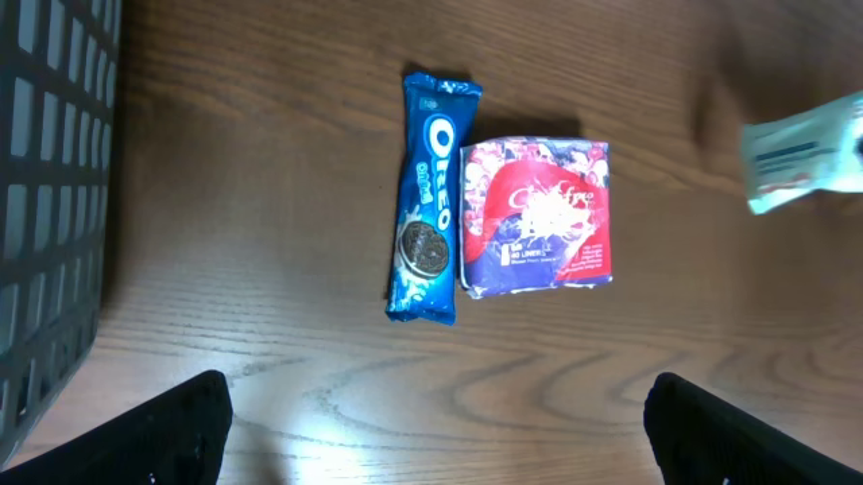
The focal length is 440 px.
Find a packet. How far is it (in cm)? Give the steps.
Location: (441, 100)
Endpoints: (424, 317), (443, 80)
Size in the image = sqrt((443 - 424)**2 + (317 - 80)**2) = 238 px
Actual size ~ 18.9 cm
Depth = focal length * actual size / size in the image = 440 * 18.9 / 238 = 34.9 cm
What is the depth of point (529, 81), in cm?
39.1
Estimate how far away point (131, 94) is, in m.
0.293
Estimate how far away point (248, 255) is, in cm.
32.8
